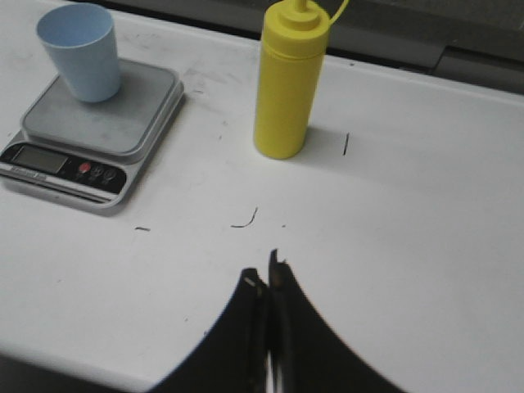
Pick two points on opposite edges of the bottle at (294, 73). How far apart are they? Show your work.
True size ≈ 6.1 cm
Opposite edges: (260, 63), (318, 81)
Apparent size = √((318 − 260)² + (81 − 63)²) = 61 px
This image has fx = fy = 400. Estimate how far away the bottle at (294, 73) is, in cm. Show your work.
Depth = focal length × true size / apparent size = 400 × 6.1 / 61 = 40.0 cm
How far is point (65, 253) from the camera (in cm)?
39.9
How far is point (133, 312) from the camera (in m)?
0.370
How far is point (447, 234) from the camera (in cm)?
44.0
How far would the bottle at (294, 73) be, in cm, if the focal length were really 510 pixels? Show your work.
Depth = focal length × true size / apparent size = 510 × 6.1 / 61 = 51.0 cm
